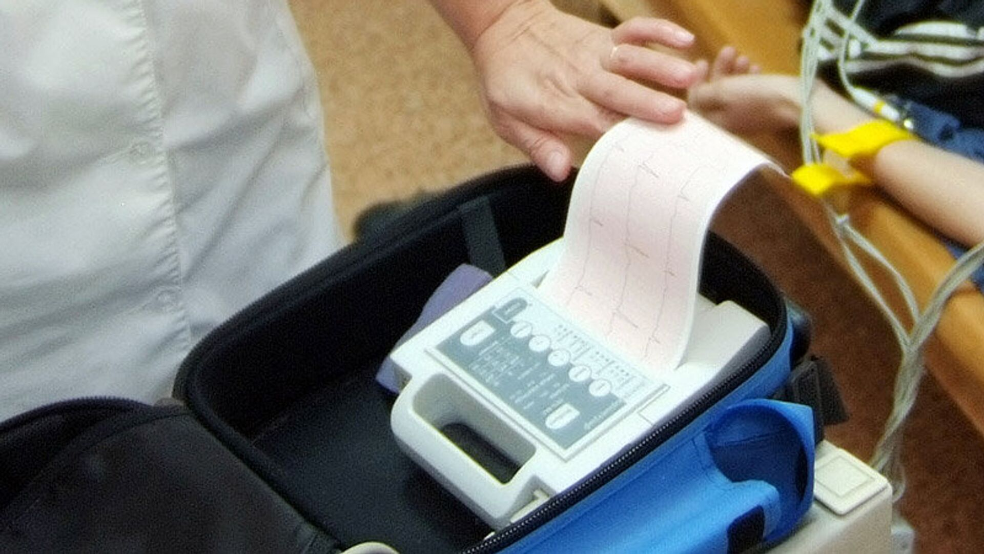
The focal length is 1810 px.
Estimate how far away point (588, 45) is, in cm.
124.8
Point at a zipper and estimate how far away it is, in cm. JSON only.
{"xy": [633, 452], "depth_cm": 98.8}
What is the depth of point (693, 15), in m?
1.779
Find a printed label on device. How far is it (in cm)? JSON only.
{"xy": [545, 372], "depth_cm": 107.8}
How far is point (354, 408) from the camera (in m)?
1.175
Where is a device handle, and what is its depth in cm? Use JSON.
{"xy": [447, 455], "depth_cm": 107.9}
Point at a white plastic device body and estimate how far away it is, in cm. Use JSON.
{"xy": [544, 389], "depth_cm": 106.8}
